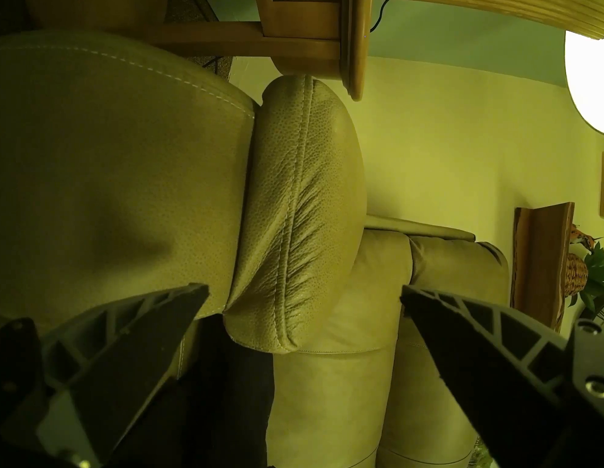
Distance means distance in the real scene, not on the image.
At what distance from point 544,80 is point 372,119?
0.81m

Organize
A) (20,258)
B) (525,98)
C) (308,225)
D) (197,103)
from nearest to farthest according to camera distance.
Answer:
(20,258)
(197,103)
(308,225)
(525,98)

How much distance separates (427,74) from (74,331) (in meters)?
1.46

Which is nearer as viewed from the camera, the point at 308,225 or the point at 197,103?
the point at 197,103

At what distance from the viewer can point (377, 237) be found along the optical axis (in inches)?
26.12

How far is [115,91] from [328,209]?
0.13 m

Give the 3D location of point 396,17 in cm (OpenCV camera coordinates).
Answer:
(34.1, -77.2, 93.2)

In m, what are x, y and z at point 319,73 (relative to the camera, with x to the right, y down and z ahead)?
(0.027, -0.234, 0.409)

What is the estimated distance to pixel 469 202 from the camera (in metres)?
1.14

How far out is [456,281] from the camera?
2.168 ft

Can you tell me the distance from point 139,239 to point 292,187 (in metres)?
0.08

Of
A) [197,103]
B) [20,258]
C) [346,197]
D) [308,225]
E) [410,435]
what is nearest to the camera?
[20,258]

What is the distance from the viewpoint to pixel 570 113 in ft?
3.57

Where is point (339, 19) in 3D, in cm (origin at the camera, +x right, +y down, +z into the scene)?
(4.2, -24.1, 29.9)

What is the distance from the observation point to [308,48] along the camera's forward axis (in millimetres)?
346

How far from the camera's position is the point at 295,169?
16.9 cm

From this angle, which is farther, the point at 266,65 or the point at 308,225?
the point at 266,65

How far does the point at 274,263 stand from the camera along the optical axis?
0.17 metres

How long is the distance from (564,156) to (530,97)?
29.9 cm

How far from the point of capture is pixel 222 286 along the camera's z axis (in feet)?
0.56

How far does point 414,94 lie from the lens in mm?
1183

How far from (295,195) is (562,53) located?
1.40 m

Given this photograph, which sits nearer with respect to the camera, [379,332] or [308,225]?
[308,225]
